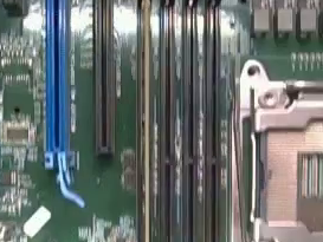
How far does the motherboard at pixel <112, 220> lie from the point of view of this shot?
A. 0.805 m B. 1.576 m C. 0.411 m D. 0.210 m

D

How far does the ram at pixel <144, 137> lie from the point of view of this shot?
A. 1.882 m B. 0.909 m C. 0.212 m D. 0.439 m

C

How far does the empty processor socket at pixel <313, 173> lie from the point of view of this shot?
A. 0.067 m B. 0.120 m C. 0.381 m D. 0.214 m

D

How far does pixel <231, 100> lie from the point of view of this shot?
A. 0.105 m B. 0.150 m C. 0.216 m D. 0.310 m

C

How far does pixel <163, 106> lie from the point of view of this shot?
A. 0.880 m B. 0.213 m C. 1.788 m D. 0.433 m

B

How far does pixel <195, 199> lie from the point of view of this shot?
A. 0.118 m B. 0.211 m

B

